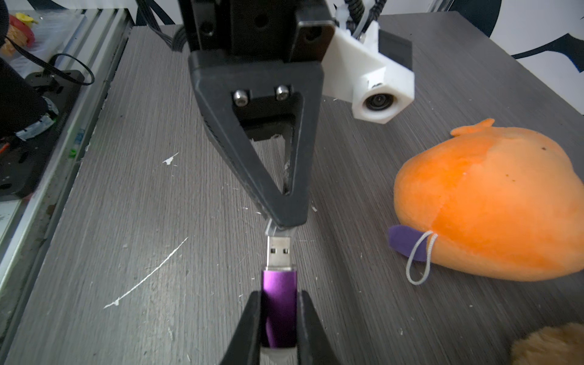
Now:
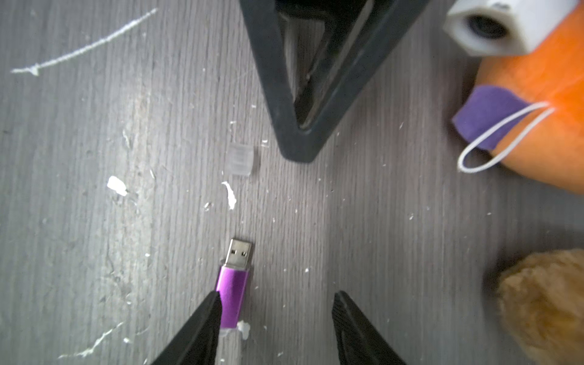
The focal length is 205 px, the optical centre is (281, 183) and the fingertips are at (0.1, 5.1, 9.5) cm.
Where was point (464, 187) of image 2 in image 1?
[436, 289]
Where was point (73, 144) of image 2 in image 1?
[136, 349]
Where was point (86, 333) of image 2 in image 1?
out of view
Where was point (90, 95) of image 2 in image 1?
[148, 308]
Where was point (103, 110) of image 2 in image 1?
[156, 316]
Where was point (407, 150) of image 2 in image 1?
[373, 273]
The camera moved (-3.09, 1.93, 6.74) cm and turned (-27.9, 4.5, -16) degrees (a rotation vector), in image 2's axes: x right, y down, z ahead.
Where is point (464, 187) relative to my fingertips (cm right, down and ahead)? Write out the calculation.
Same point in image 1: (436, 289)
Lens distortion: small
Corrected for the turn = (436, 289) rotated by (27.9, -4.5, 16) degrees = (377, 208)
Disparity in x = 377 - 464 = -87 px
Pixels from centre = 377 - 281 = 96 px
Depth = (focal length * move right - pixels from centre * move ahead) / disparity = (205 * (-3.09) - 96 * 6.74) / (-87) = (-633.45 - 647.04) / (-87) = -1280.49 / (-87) = 14.7 cm
Right of the camera = (x - centre x) * depth / focal length = (464 - 281) * 14.7 / 205 = 13.1 cm
Down from the camera = (y - centre y) * depth / focal length = (187 - 183) * 14.7 / 205 = 0.3 cm
From the fingertips = (right, down, depth) - fingertips = (13.1, 0.3, 14.7) - (0.1, 5.1, 9.5) = (13.0, -4.8, 5.2) cm
Would closing now pinch that exact spot? no
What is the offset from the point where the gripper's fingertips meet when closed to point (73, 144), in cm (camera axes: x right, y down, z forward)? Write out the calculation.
Same point in image 1: (136, 349)
Lens distortion: small, but non-square pixels can throw off triangulation
Depth ≈ 10.9 cm
Right of the camera = (x - centre x) * depth / focal length = (73 - 281) * 10.9 / 205 = -11.1 cm
Down from the camera = (y - centre y) * depth / focal length = (144 - 183) * 10.9 / 205 = -2.1 cm
From the fingertips = (right, down, depth) - fingertips = (-11.1, -2.1, 10.9) - (0.1, 5.1, 9.5) = (-11.2, -7.2, 1.4) cm
Would closing now pinch that exact spot? no
